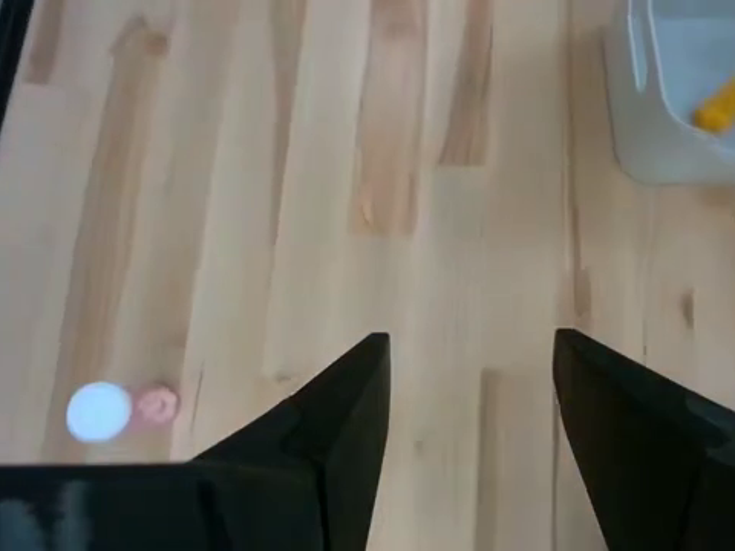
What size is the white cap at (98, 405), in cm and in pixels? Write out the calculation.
Actual span ≈ 2.7 cm
Opposite edges: (98, 383), (98, 441)
Span in pixels = 441 − 383 = 58 px
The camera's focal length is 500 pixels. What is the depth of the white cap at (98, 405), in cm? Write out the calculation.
Distance = focal length × actual span / span in pixels = 500 × 2.7 / 58 = 23.3 cm
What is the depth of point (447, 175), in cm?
32.4
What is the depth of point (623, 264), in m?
0.313
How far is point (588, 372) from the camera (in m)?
0.087
